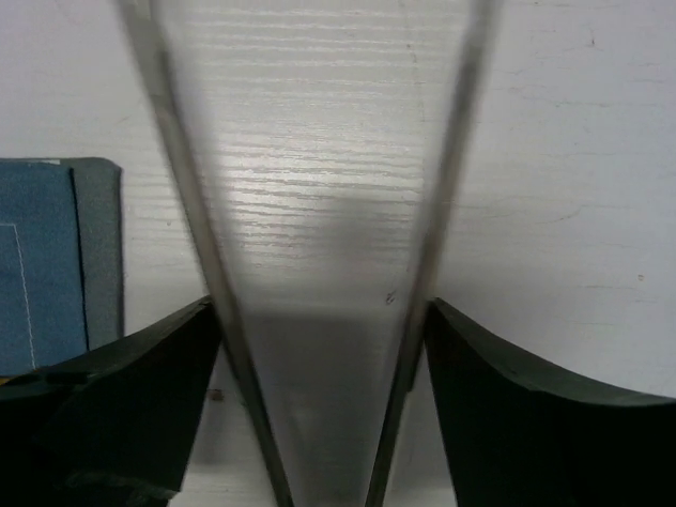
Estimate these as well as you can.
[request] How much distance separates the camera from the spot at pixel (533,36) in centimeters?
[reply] In camera coordinates, the spot at pixel (533,36) has a depth of 14.4 centimeters.
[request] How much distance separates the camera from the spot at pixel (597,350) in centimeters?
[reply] In camera coordinates, the spot at pixel (597,350) has a depth of 15.1 centimeters.
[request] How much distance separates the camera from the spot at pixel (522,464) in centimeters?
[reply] In camera coordinates, the spot at pixel (522,464) has a depth of 7.0 centimeters.
